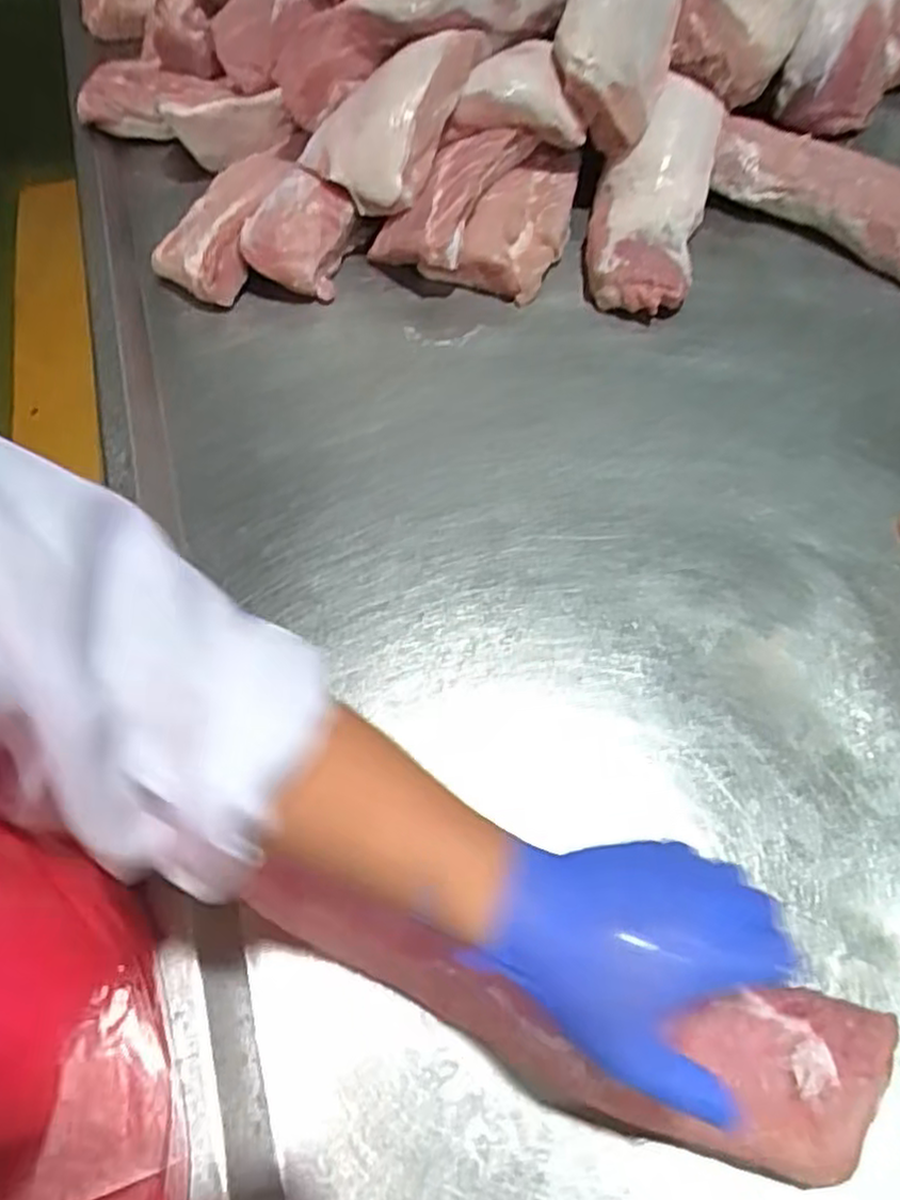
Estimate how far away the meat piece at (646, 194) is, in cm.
82.5
